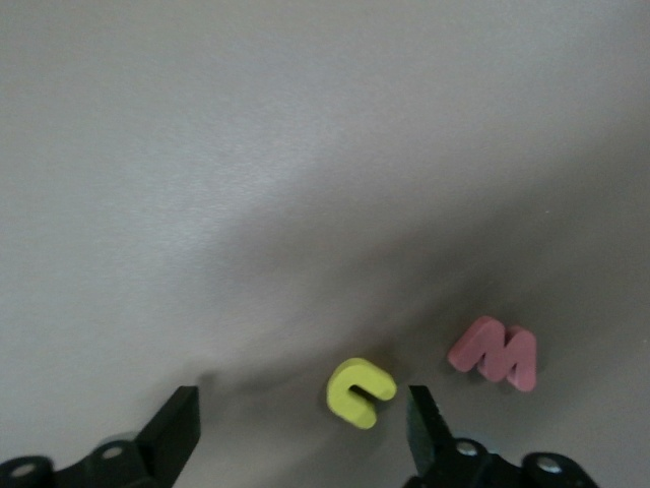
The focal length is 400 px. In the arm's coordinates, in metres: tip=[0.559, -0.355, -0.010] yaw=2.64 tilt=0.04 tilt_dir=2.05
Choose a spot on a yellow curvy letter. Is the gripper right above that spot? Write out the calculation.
Yellow curvy letter: pixel (341, 389)
Spot straight below the gripper: (303, 397)
Offset right in the picture: about 0.015 m
Offset up in the picture: about 0.006 m
Picture right, in the arm's axes = (cos(yaw), sin(yaw)) = (cos(2.64), sin(2.64)) = (-0.877, 0.481)
Picture up, in the arm's axes = (-sin(yaw), cos(yaw)) = (-0.481, -0.877)
Move = offset right * picture right + offset up * picture up = 0.015 * (-0.877, 0.481) + 0.006 * (-0.481, -0.877) = (-0.016, 0.002) m
Target = tip + move = (0.559, -0.355) + (-0.016, 0.002) = (0.543, -0.353) m
Distance to move = sqrt((-0.016)^2 + 0.002^2) = 0.016 m
Lined up (within 0.02 m)? 0.016 < 0.02, so yes
